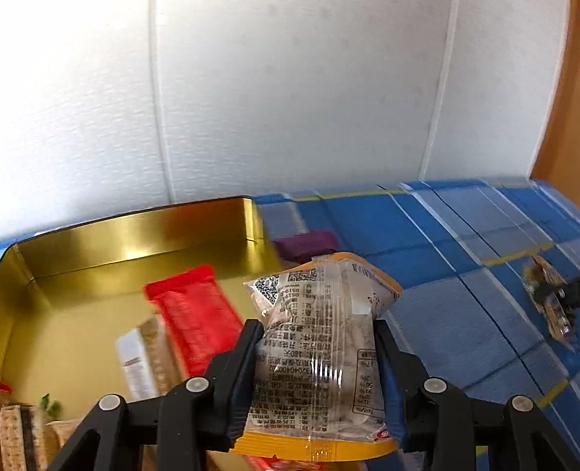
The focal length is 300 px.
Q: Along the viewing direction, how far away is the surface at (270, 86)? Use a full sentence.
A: The camera sees the surface at (270, 86) at a depth of 13.1 inches.
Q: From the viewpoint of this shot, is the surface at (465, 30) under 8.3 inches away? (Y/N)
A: N
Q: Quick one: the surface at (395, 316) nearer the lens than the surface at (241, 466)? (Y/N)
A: N
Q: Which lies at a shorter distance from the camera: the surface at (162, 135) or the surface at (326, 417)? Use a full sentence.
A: When the surface at (162, 135) and the surface at (326, 417) are compared by distance to the camera, the closer is the surface at (326, 417).
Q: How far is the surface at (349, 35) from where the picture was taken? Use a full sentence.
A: From the viewpoint of this photo, the surface at (349, 35) is 12.3 inches away.
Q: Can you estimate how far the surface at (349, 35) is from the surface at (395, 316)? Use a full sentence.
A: The actual distance between the surface at (395, 316) and the surface at (349, 35) is close to 12.9 inches.
